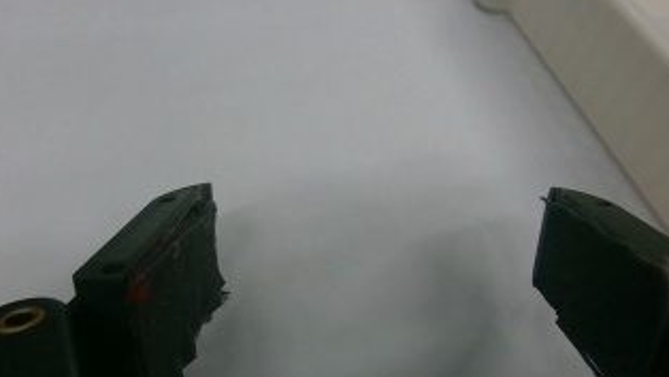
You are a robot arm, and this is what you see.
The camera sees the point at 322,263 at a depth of 11.9 cm.
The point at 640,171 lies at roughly 13.1 cm from the camera.
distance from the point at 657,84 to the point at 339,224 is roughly 9.1 cm
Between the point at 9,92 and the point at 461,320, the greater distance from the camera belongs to the point at 9,92.
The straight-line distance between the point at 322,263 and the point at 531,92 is 9.2 cm.
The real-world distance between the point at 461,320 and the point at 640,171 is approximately 7.0 cm.
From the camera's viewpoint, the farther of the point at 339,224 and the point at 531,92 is the point at 531,92.
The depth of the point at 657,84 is 12.0 cm.
